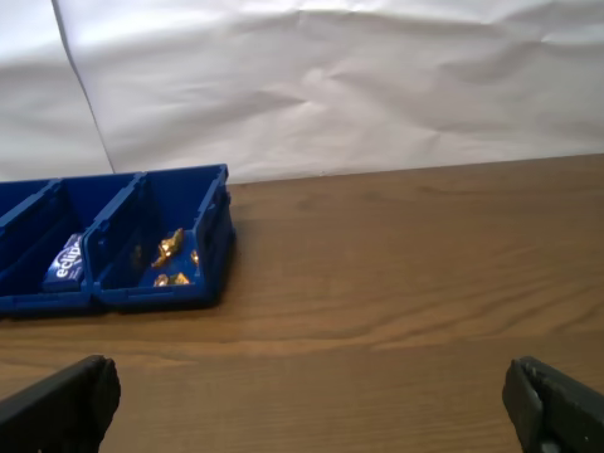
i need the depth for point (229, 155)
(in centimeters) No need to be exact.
60
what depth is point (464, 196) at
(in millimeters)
529
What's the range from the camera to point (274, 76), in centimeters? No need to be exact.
55
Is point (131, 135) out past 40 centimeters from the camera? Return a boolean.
true
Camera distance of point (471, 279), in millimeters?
381
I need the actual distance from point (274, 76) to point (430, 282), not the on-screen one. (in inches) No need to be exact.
13
